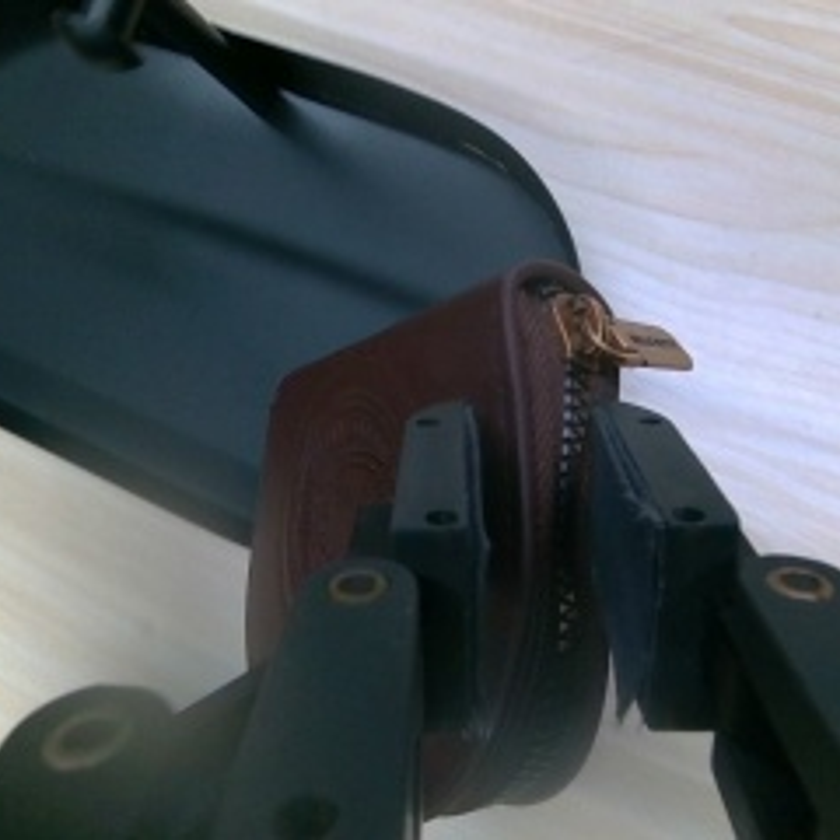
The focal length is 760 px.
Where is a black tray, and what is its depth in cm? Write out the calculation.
Position in the image: (103, 243)
Opposite edges: (66, 457), (264, 47)
Size in the image = √((264 - 66)² + (457 - 47)²) = 455 px
Actual size ≈ 16.2 cm
Depth = focal length × actual size / size in the image = 760 × 16.2 / 455 = 27.1 cm
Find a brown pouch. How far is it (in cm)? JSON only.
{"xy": [505, 351], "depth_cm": 12.3}
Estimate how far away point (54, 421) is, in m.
0.284
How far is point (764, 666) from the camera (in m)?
0.064
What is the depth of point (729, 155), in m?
0.248
